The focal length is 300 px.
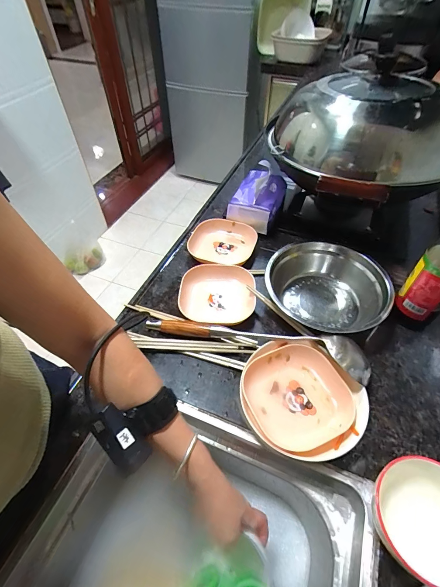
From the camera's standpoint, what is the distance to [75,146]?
5.016 feet

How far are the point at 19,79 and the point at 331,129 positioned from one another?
1493 millimetres

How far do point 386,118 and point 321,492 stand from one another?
23.05 inches

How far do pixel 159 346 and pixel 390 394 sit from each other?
373 mm

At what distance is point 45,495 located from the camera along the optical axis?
384 mm

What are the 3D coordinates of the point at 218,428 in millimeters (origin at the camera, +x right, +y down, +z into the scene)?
(-2, 198, 445)

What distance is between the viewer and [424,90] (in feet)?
1.739

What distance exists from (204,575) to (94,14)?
2265 millimetres

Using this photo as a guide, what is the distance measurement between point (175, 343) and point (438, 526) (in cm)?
40.0

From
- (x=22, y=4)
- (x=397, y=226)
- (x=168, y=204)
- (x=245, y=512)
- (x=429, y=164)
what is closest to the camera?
(x=245, y=512)

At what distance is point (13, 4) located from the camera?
1193 millimetres

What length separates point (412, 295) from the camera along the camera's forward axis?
0.496 m

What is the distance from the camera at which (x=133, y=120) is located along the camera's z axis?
6.813ft

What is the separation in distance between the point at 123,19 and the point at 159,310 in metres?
2.074

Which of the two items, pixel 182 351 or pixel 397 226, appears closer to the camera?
pixel 182 351

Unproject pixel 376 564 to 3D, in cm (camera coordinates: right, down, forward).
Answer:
(17.8, 30.7, 34.3)

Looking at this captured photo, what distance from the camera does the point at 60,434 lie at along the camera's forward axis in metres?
0.433

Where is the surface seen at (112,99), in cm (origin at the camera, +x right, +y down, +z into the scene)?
(-69.5, -125.0, 195.6)

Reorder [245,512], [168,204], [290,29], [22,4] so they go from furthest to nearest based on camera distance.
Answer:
[168,204] > [290,29] > [22,4] > [245,512]

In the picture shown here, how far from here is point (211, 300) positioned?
570 mm

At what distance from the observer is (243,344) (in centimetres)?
51.2

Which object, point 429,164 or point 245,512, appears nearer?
point 245,512

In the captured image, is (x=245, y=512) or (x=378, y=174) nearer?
(x=245, y=512)
